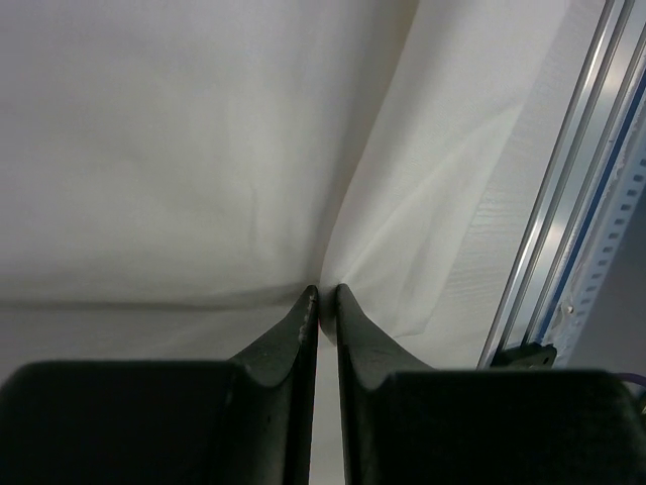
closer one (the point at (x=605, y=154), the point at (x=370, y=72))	the point at (x=370, y=72)
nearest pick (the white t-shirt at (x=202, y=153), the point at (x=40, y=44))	the point at (x=40, y=44)
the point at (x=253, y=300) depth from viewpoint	0.151 metres
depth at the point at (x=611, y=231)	0.292 metres
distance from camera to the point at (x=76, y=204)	0.107 metres
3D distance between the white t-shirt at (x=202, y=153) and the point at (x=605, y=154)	0.251 metres
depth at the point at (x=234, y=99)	0.120 metres
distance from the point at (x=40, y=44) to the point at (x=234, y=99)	0.048 metres
